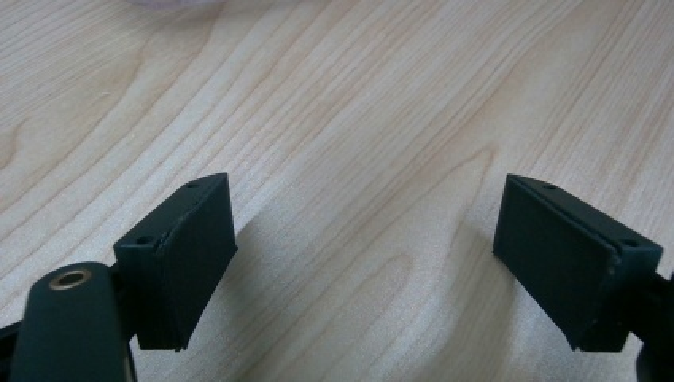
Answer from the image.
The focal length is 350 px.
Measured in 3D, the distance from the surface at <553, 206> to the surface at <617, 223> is 1.1 cm.
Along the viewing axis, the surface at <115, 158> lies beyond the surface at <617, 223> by 5.0 cm.
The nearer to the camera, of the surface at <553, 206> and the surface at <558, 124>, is the surface at <553, 206>.
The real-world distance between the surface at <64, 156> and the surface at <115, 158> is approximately 1.8 cm.
